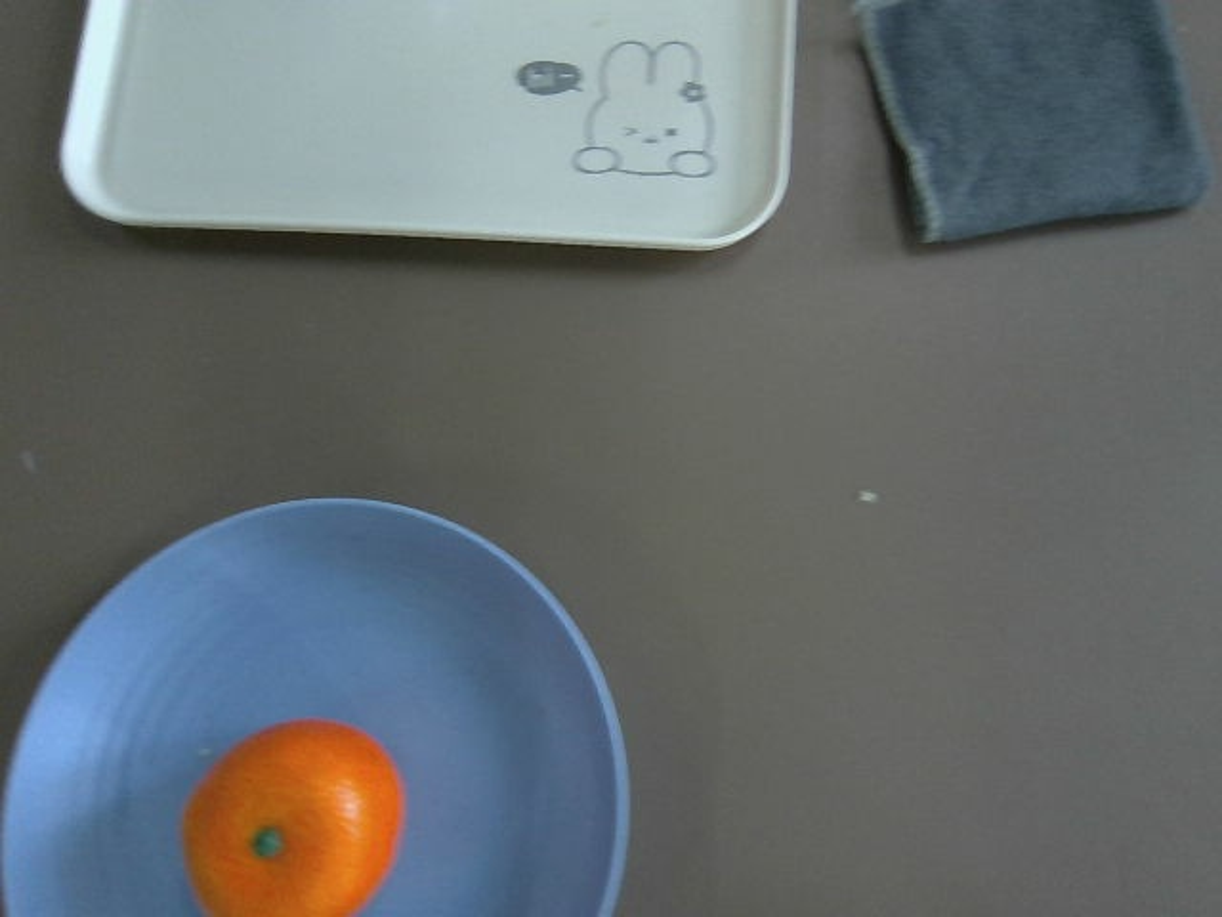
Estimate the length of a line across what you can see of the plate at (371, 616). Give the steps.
Actual size ≈ 21.3 cm
Opposite edges: (31, 707), (613, 707)
Size in the image = 613 − 31 = 582 px
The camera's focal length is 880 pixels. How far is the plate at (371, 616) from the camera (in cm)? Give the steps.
Depth = focal length × actual size ÷ size in the image = 880 × 21.3 ÷ 582 = 32.2 cm
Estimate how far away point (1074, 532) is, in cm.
35.5
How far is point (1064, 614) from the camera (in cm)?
34.9
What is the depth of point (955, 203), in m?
0.361
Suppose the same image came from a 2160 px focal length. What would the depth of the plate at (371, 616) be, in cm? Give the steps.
Depth = focal length × actual size ÷ size in the image = 2160 × 21.3 ÷ 582 = 79.1 cm
